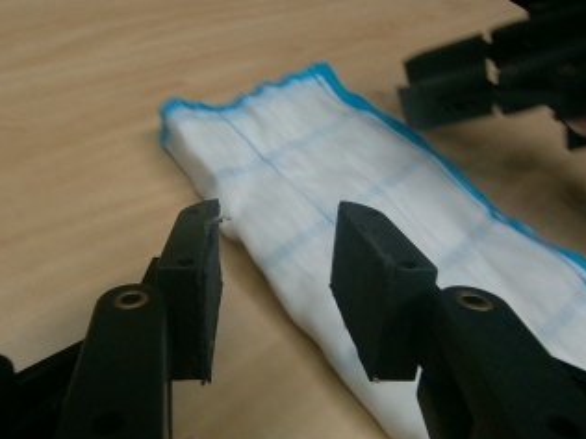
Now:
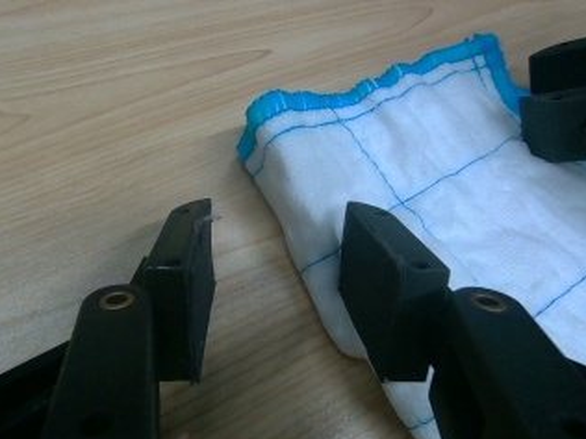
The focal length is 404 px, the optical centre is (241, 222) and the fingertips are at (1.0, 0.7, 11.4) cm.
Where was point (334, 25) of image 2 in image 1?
[227, 62]
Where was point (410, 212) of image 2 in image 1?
[265, 164]
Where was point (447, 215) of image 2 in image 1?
[290, 165]
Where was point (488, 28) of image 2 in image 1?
[324, 59]
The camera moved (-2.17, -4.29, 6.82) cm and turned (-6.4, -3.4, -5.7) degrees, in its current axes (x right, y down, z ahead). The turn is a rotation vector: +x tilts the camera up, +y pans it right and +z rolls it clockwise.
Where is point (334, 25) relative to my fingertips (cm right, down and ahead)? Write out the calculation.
Match in image 1: (227, 62)
Lens distortion: small
Without the rotation = (227, 62) rotated by (6.4, 3.4, 5.7) degrees = (270, 8)
Parallax in x = 270 − 334 = -64 px
Pixels from centre = 270 − 241 = 29 px
Depth = (focal length × move right − pixels from centre × move ahead) ÷ parallax = (404 × (-2.17) − 29 × 6.82) ÷ (-64) = (-876.68 − 197.78) ÷ (-64) = -1074.46 ÷ (-64) = 16.8 cm
Right of the camera ≈ 3.9 cm
Down from the camera ≈ -8.4 cm
From the fingertips = (right, down, depth) − fingertips = (3.9, -8.4, 16.8) − (1.0, 0.7, 11.4) = (2.9, -9.1, 5.4) cm
Between the fingers? no
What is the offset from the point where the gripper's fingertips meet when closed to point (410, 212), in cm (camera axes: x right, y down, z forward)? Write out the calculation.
Match in image 1: (265, 164)
Lens distortion: small
Without the rotation = (265, 164) rotated by (6.4, 3.4, 5.7) degrees = (298, 121)
Parallax in x = 298 − 410 = -112 px
Pixels from centre = 298 − 241 = 57 px
Depth = (focal length × move right − pixels from centre × move ahead) ÷ parallax = (404 × (-2.17) − 57 × 6.82) ÷ (-112) = (-876.68 − 388.74) ÷ (-112) = -1265.42 ÷ (-112) = 11.3 cm
Right of the camera = (x − centre x) × depth ÷ focal length = (410 − 241) × 11.3 ÷ 404 = 4.7 cm
Down from the camera = (y − centre y) × depth ÷ focal length = (212 − 222) × 11.3 ÷ 404 = -0.3 cm
From the fingertips = (right, down, depth) − fingertips = (4.7, -0.3, 11.3) − (1.0, 0.7, 11.4) = (3.7, -1.0, -0.1) cm
Between the fingers? maybe
